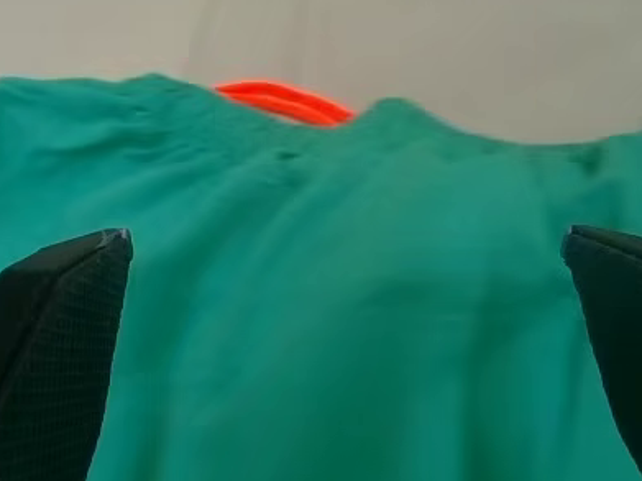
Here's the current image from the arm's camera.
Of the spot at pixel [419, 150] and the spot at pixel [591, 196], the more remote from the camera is the spot at pixel [419, 150].
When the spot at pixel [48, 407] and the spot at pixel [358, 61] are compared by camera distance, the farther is the spot at pixel [358, 61].
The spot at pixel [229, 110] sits 220 mm from the camera.
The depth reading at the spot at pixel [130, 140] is 215 mm.
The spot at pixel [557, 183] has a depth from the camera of 174 mm.
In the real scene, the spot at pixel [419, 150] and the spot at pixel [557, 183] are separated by 41 mm, point to point.
